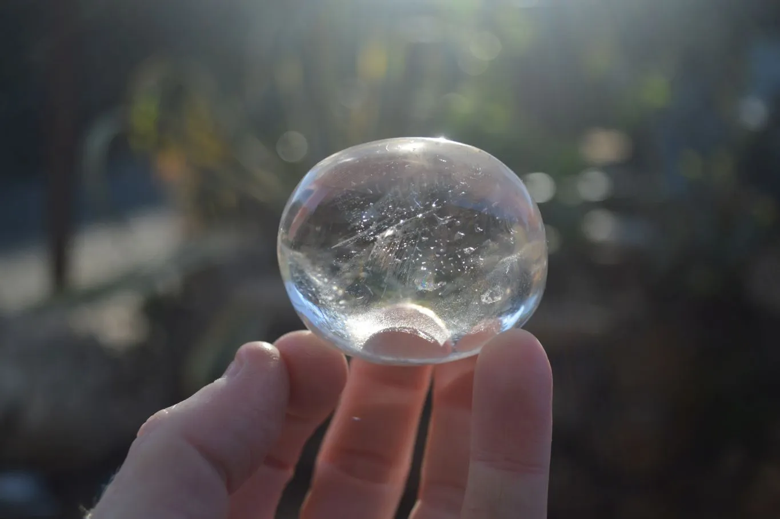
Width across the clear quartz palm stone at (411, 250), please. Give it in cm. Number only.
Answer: 5.8
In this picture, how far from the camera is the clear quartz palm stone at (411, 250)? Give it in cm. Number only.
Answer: 20.2
